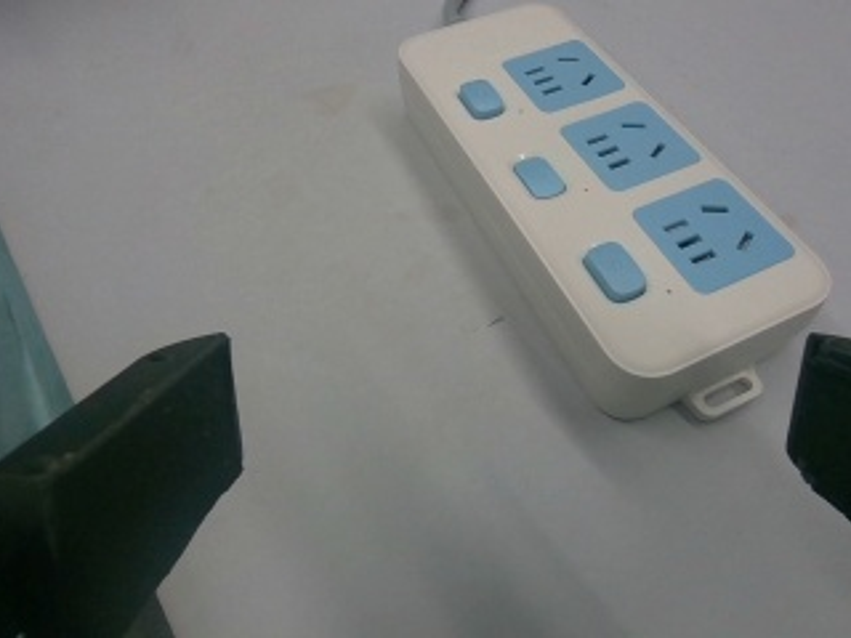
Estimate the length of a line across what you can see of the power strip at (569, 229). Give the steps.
Physical size ≈ 7.9 cm
Endpoints: (505, 294), (676, 123)
Apparent size = sqrt((676 - 505)^2 + (294 - 123)^2) = 242 px
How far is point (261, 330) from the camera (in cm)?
18.5
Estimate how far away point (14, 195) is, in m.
0.22
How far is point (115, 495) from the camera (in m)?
0.07
